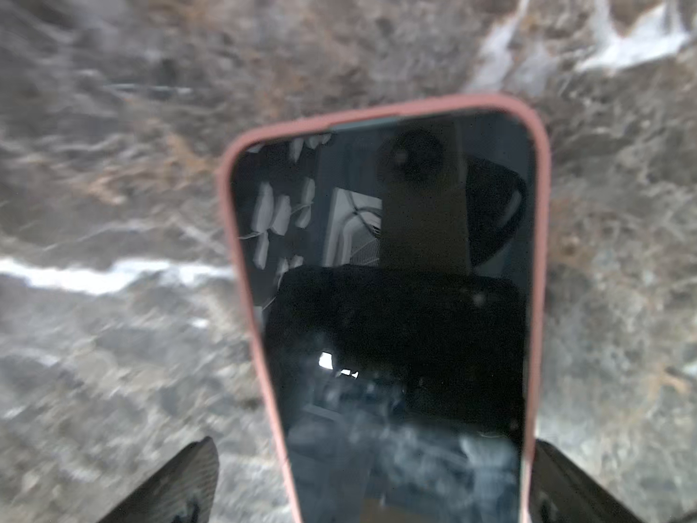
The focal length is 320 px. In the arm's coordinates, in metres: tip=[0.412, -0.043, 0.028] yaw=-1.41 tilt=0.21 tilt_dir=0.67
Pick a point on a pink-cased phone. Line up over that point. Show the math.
Pink-cased phone: at (455, 103)
Where the gripper would land: (369, 436)
Error right in the picture ≈ 0.020 m
Error up in the picture ≈ 0.090 m
Picture right, in the arm's axes = (cos(yaw), sin(yaw)) = (cos(-1.41), sin(-1.41)) = (0.160, -0.987)
Picture up, in the arm's axes = (-sin(yaw), cos(yaw)) = (0.987, 0.160)
Move = error right * picture right + error up * picture up = 0.020 * (0.160, -0.987) + 0.090 * (0.987, 0.160) = (0.092, -0.005) m
Goal = tip + move = (0.412, -0.043) + (0.092, -0.005) = (0.504, -0.048) m
Distance to move = sqrt(0.092^2 + (-0.005)^2) = 0.092 m
Lined up before the move (within 0.02 m)? 0.092 >= 0.02, so no
